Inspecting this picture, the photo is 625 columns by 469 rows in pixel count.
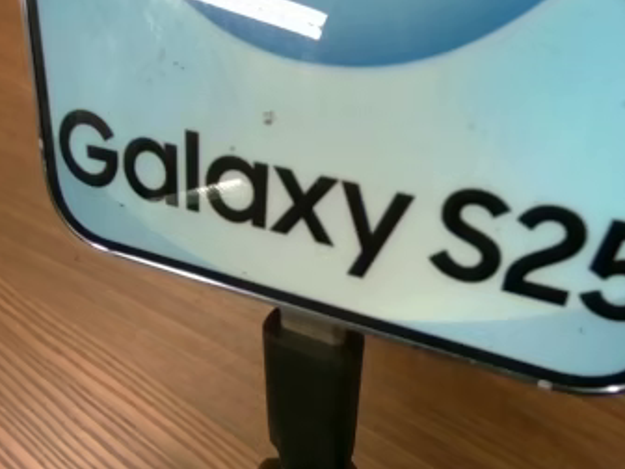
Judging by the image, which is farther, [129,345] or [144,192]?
[129,345]

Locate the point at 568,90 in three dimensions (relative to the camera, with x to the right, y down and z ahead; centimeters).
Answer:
(2.0, -1.2, 4.9)

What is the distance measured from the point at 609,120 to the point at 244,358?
12.42 inches

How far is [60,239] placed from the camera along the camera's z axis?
0.41 meters

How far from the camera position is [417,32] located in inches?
2.04

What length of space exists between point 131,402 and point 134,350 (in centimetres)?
3.2

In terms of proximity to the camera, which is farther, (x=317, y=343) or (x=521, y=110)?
(x=317, y=343)

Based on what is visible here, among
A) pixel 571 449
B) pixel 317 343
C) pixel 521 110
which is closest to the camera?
pixel 521 110

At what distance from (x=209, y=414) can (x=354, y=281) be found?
31.0 centimetres

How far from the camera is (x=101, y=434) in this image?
36.8cm

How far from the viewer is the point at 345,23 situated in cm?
5.4

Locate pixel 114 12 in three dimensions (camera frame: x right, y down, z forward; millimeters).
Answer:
(-20, -22, 61)

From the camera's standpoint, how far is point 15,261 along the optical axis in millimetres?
419

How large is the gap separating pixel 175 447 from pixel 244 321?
8.5 cm

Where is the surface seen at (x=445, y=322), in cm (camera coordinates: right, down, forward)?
(1.3, 0.9, 5.9)

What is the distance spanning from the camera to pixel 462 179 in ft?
0.18

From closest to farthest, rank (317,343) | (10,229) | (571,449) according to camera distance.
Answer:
(317,343) → (571,449) → (10,229)

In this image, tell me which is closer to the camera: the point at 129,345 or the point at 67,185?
the point at 67,185

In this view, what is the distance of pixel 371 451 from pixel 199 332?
0.12 meters

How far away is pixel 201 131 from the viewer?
0.06m

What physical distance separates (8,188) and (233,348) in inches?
8.53

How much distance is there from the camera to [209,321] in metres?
0.36

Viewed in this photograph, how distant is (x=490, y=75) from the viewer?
5.1 centimetres
